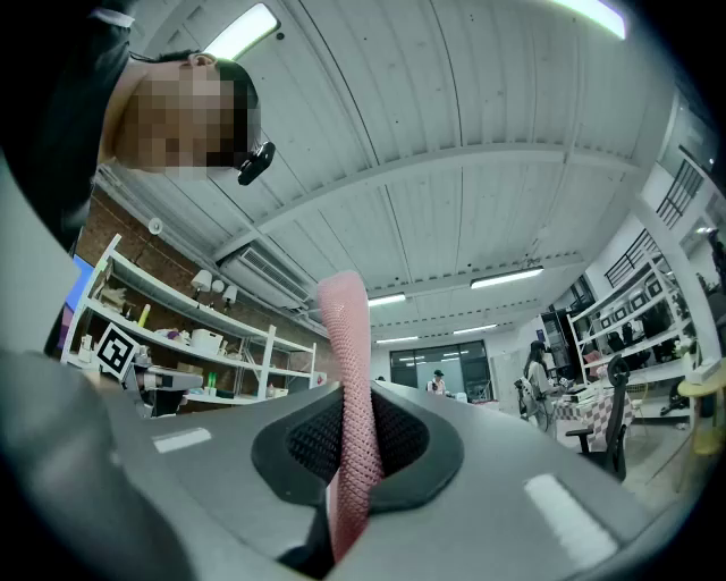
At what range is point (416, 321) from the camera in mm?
4476

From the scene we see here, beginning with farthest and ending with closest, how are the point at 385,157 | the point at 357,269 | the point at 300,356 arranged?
1. the point at 300,356
2. the point at 357,269
3. the point at 385,157

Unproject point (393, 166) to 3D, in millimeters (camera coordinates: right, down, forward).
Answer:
(233, -1036, 1180)

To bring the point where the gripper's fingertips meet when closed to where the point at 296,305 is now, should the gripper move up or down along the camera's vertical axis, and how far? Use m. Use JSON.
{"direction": "down", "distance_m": 0.140}

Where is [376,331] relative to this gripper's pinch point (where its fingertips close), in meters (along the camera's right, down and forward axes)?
(0.354, 1.027, 4.803)

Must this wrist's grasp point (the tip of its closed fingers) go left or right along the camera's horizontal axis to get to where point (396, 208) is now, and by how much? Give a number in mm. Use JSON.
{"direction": "right", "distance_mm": 344}

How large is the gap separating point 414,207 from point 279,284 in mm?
2050

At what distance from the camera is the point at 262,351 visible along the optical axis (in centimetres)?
259.1

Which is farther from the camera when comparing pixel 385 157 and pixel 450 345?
pixel 450 345

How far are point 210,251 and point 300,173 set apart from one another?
196.7 cm

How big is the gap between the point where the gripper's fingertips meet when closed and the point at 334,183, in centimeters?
167.5

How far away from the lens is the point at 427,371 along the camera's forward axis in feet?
17.715

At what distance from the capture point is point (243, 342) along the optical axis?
2244 millimetres

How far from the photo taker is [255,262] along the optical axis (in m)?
1.986

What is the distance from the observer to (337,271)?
102.61 inches

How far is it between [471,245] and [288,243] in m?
2.427

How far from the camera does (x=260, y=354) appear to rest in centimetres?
253.0

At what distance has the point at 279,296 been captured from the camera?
8.562 ft

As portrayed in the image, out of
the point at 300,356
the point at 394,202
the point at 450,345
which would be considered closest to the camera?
the point at 394,202

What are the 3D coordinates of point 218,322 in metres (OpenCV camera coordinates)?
(-1.748, 0.335, 1.681)

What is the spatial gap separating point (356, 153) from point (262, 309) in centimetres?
276.3

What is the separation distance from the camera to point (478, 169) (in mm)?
1202

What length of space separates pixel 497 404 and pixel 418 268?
4754mm

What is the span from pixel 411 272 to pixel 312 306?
2054 mm

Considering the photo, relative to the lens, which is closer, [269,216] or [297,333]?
[269,216]

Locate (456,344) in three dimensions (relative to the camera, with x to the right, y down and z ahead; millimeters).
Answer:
(3232, 1732, 5452)

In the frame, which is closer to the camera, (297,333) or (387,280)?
(387,280)
